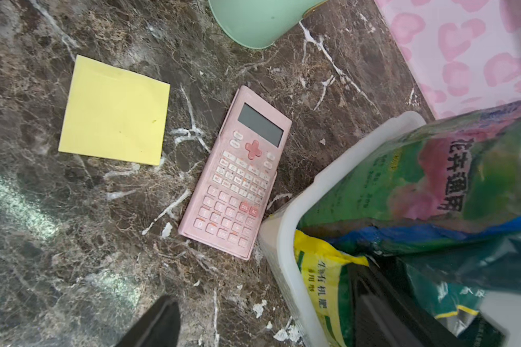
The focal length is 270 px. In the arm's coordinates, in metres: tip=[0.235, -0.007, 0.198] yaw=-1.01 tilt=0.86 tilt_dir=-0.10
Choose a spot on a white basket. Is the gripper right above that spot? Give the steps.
White basket: pixel (278, 228)
Spot straight below the gripper: (149, 248)
Offset right in the image ≈ 0.071 m
Offset up in the image ≈ 0.018 m
Image right, in the arm's axes = (cos(yaw), sin(yaw)) = (cos(-1.01), sin(-1.01)) = (0.532, -0.847)
Image up, in the arm's axes = (-sin(yaw), cos(yaw)) = (0.847, 0.532)
Move = offset right · image right + offset up · image up = 0.071 · (0.532, -0.847) + 0.018 · (0.847, 0.532) = (0.053, -0.051) m
Target = tip + move = (0.235, -0.007) + (0.053, -0.051) = (0.288, -0.058) m
Length of the move = √(0.053² + (-0.051)²) = 0.074 m
Lined up (within 0.02 m)? 0.074 ≥ 0.02, so no
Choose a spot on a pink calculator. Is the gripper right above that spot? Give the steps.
Pink calculator: pixel (227, 206)
Spot straight below the gripper: (149, 248)
Offset right in the image ≈ 0.068 m
Offset up in the image ≈ 0.034 m
Image right, in the arm's axes = (cos(yaw), sin(yaw)) = (cos(-1.01), sin(-1.01)) = (0.532, -0.847)
Image up, in the arm's axes = (-sin(yaw), cos(yaw)) = (0.847, 0.532)
Move = offset right · image right + offset up · image up = 0.068 · (0.532, -0.847) + 0.034 · (0.847, 0.532) = (0.065, -0.040) m
Target = tip + move = (0.235, -0.007) + (0.065, -0.040) = (0.300, -0.047) m
Length of the move = √(0.065² + (-0.040)²) = 0.076 m
Lined up (within 0.02 m)? 0.076 ≥ 0.02, so no
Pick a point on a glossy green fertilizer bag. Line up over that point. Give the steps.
Glossy green fertilizer bag: pixel (460, 181)
Spot straight below the gripper: (149, 248)
Offset right in the image ≈ 0.139 m
Offset up in the image ≈ 0.047 m
Image right, in the arm's axes = (cos(yaw), sin(yaw)) = (cos(-1.01), sin(-1.01)) = (0.532, -0.847)
Image up, in the arm's axes = (-sin(yaw), cos(yaw)) = (0.847, 0.532)
Move = offset right · image right + offset up · image up = 0.139 · (0.532, -0.847) + 0.047 · (0.847, 0.532) = (0.114, -0.093) m
Target = tip + move = (0.235, -0.007) + (0.114, -0.093) = (0.349, -0.100) m
Length of the move = √(0.114² + (-0.093)²) = 0.147 m
Already lined up (within 0.02 m)? 0.147 ≥ 0.02, so no
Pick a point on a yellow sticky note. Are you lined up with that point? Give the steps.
Yellow sticky note: pixel (117, 101)
Spot straight below the gripper: (149, 248)
Offset right in the image ≈ -0.037 m
Offset up in the image ≈ 0.119 m
Image right, in the arm's axes = (cos(yaw), sin(yaw)) = (cos(-1.01), sin(-1.01)) = (0.532, -0.847)
Image up, in the arm's axes = (-sin(yaw), cos(yaw)) = (0.847, 0.532)
Move = offset right · image right + offset up · image up = -0.037 · (0.532, -0.847) + 0.119 · (0.847, 0.532) = (0.081, 0.095) m
Target = tip + move = (0.235, -0.007) + (0.081, 0.095) = (0.316, 0.088) m
Length of the move = √(0.081² + 0.095²) = 0.125 m
Lined up (within 0.02 m)? 0.125 ≥ 0.02, so no
